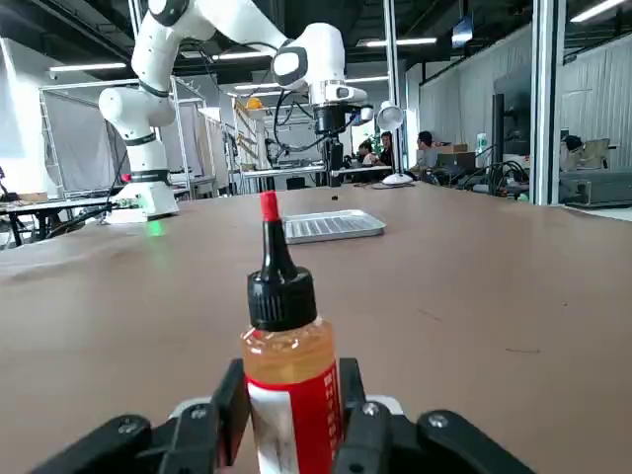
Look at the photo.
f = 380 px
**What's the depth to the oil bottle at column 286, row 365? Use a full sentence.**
The picture puts the oil bottle at column 286, row 365 at a depth of 114 millimetres.

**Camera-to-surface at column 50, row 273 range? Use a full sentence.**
The surface at column 50, row 273 lies at roughly 599 millimetres from the camera.

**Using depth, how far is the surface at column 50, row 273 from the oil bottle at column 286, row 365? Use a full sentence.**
The surface at column 50, row 273 and the oil bottle at column 286, row 365 are 637 millimetres apart.

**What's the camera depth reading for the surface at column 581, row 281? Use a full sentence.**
The surface at column 581, row 281 is at a depth of 371 millimetres.

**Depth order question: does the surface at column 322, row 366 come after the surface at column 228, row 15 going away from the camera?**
no

